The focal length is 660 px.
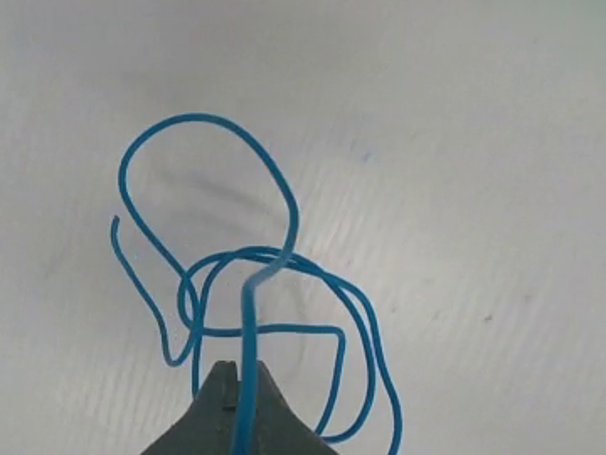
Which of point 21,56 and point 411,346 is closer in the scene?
point 21,56

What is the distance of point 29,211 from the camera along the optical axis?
0.23m

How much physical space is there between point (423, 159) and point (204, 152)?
79 mm

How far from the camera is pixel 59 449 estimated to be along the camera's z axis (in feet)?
0.77

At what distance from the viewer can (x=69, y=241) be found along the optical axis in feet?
0.75

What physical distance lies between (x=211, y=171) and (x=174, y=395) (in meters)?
0.09

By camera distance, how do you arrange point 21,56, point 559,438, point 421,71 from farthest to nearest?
point 559,438 → point 421,71 → point 21,56

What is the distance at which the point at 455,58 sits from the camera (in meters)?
0.24

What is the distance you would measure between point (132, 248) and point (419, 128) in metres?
0.11

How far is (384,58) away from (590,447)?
17.6 cm

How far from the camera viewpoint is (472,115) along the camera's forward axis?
0.25m

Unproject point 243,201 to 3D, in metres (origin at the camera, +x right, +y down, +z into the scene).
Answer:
(-0.022, -0.009, 0.238)

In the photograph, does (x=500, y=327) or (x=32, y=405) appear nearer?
(x=32, y=405)

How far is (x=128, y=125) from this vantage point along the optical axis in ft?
0.75

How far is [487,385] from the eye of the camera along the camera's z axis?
0.26m

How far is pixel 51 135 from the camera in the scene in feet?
0.74

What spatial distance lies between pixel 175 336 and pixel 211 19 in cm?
11.2

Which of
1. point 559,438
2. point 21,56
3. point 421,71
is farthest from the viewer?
point 559,438

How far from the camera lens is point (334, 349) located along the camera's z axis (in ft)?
0.82

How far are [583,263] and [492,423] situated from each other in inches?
2.81

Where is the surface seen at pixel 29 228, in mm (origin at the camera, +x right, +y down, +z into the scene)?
(-97, 0, 227)

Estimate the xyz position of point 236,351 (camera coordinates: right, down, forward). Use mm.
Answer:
(-25, 46, 243)
